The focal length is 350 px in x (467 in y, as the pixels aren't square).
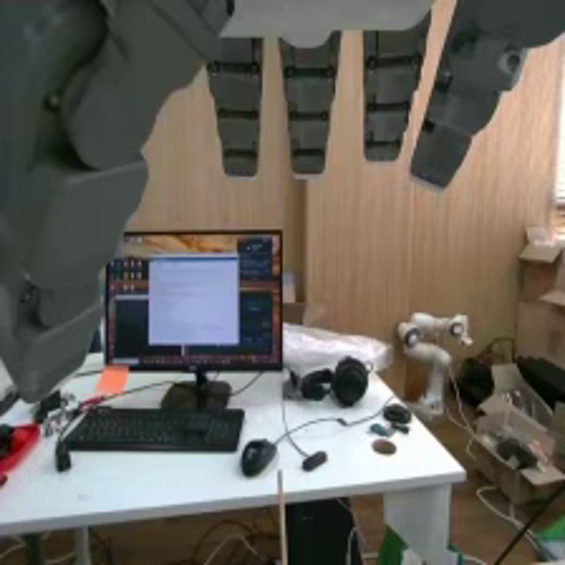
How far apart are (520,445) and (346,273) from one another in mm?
1314

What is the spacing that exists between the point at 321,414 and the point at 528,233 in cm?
274.9

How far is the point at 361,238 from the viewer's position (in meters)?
2.60

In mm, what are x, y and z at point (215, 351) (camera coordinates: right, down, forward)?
(-209, 158, 1027)

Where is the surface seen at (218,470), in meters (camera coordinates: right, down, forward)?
(-0.152, 0.318, 0.769)

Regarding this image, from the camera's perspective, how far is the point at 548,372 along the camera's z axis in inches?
83.83

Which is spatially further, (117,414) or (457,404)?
(457,404)

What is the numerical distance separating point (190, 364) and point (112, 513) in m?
0.40

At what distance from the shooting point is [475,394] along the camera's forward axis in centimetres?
272.5

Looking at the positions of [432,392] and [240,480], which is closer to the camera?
[240,480]

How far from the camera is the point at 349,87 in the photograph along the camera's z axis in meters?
2.50

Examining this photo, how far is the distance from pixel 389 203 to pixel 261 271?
1867 mm

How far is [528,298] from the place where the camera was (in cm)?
284.1

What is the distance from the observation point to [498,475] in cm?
192.2

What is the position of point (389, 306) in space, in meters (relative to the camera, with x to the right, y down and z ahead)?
(0.805, 0.147, 2.688)

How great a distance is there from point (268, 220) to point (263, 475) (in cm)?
202.2

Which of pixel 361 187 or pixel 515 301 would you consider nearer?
pixel 361 187

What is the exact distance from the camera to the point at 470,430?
8.034 ft

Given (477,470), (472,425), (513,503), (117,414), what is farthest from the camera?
(472,425)

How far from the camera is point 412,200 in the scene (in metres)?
2.67

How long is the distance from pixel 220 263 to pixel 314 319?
1167mm

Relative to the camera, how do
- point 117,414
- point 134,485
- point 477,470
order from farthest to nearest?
point 477,470, point 117,414, point 134,485

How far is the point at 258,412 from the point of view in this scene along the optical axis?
3.265 feet
